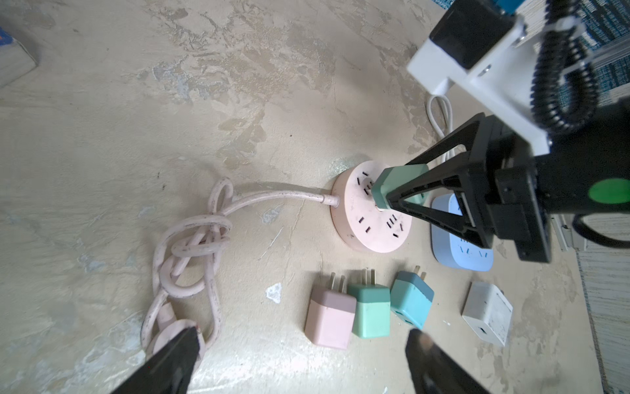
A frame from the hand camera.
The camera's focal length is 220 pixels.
1. To push the white adapter at (488, 312) away from the mint plug at (371, 313), which side of the white adapter at (488, 312) does my hand go on, right or left, from the camera's view?
A: left B: right
A
2. Scanning the photo from right to left, which object comes up first: the white adapter at (488, 312) or the round pink socket at (370, 229)?
A: the round pink socket B: the white adapter
B
3. If y grows downward from the top of the photo, does the round pink socket at (370, 229) have a bigger y than the white adapter at (488, 312)?
A: yes B: no
B
